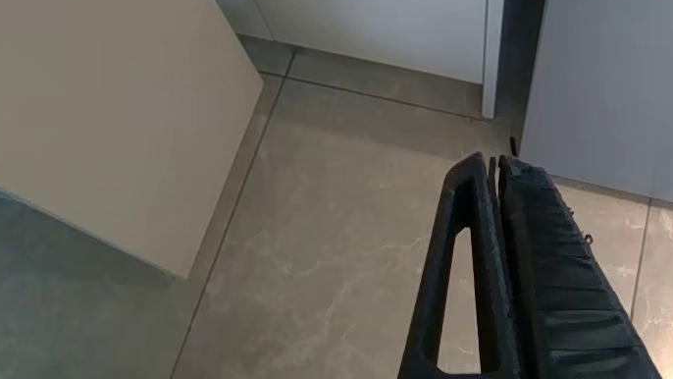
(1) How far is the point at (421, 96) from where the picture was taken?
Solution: About 92.5 centimeters
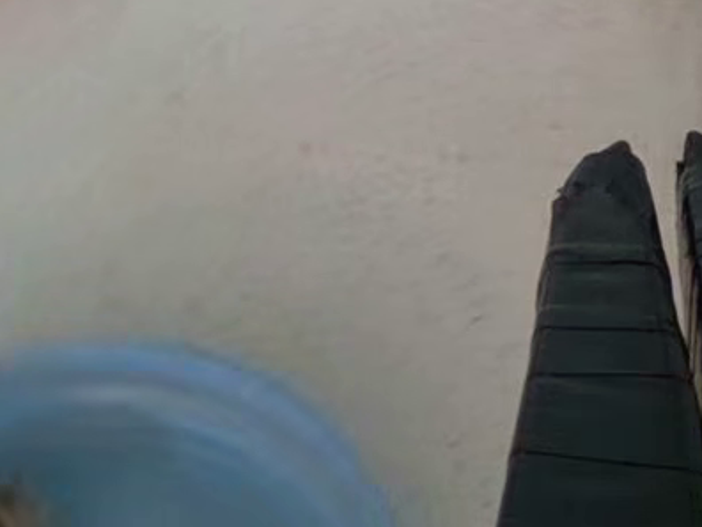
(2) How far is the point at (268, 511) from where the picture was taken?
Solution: About 32.3 centimeters
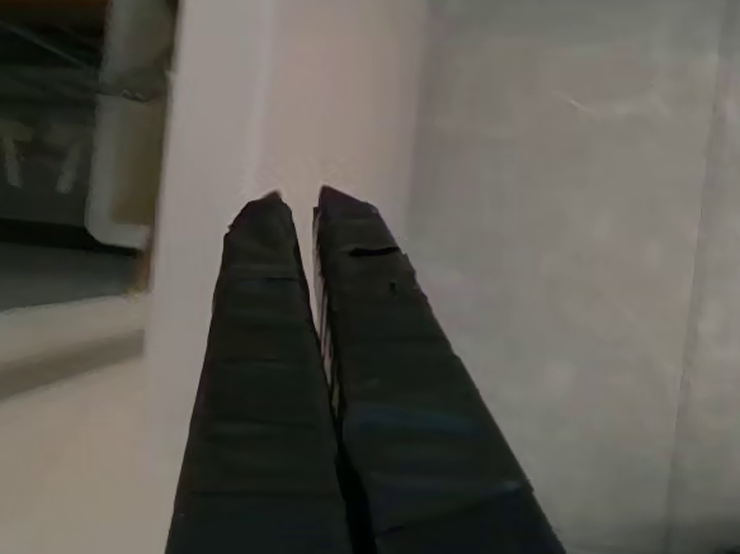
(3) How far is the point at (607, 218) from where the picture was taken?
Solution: About 89.0 centimeters
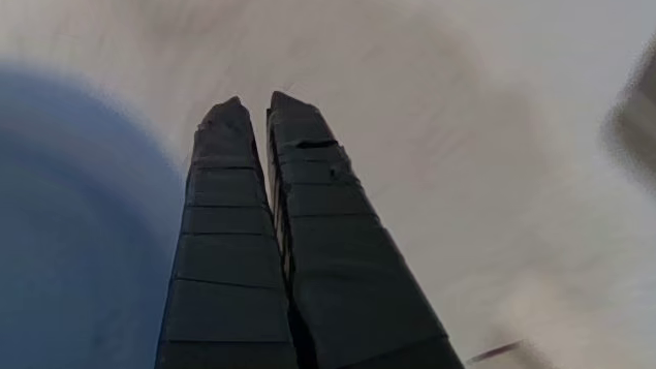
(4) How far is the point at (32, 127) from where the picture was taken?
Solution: About 18.7 centimeters
